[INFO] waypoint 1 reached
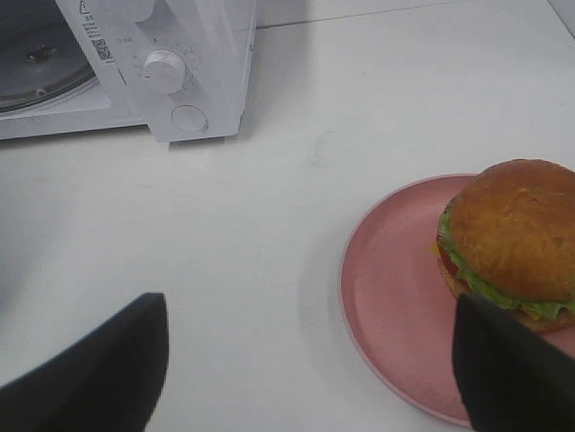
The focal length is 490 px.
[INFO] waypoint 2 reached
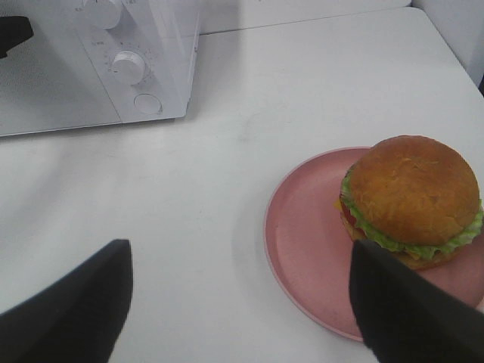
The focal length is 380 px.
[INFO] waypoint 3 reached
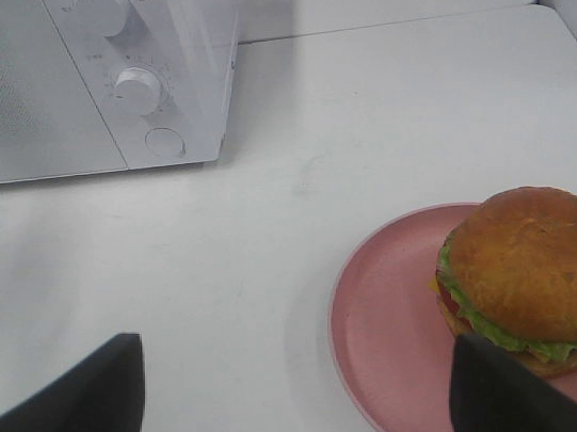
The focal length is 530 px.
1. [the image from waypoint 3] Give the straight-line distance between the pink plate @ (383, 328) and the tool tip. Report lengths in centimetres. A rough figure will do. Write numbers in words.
twenty-eight centimetres
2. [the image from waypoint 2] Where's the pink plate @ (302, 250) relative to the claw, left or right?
right
